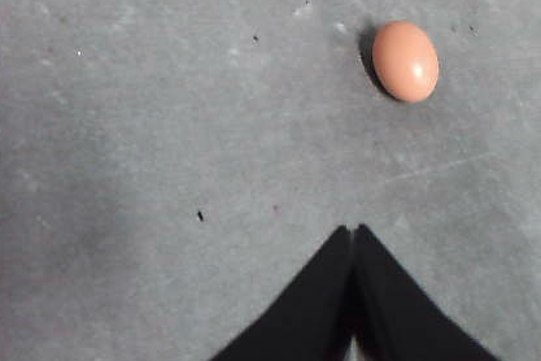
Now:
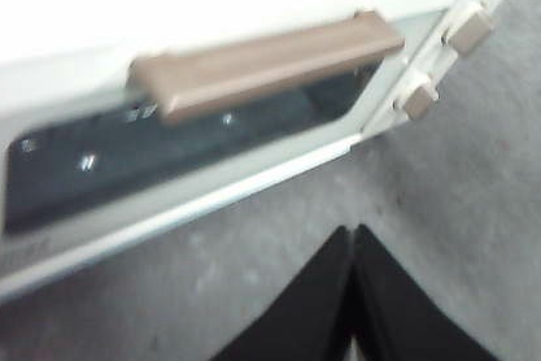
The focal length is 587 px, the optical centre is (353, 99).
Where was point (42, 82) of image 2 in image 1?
out of view
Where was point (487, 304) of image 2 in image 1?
[528, 135]
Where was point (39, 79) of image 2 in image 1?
out of view
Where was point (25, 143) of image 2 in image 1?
out of view
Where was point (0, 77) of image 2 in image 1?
out of view
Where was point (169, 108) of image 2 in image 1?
out of view
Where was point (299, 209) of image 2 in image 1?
out of view
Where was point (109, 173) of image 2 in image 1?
out of view
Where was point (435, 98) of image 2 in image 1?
out of view
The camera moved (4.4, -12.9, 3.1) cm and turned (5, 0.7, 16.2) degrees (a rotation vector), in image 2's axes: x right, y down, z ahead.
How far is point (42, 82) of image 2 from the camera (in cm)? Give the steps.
Match in image 1: out of view, so can't triangulate
Estimated depth ~ 20.6 cm
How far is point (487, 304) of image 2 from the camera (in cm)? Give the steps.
Match in image 1: (528, 135)
Lens distortion: small
Without the rotation = (528, 135) rotated by (-5, -0.7, -16.2) degrees = (532, 136)
Parallax in y = 136 - 304 = -168 px
Pixels from centre = 136 - 99 = 37 px
Depth = (focal length * move down - pixels from centre * move ahead) / parallax = (587 * (-12.9) - 37 * 3.1) / (-168) = (-7572.3 - 114.7) / (-168) = -7687 / (-168) = 45.8 cm
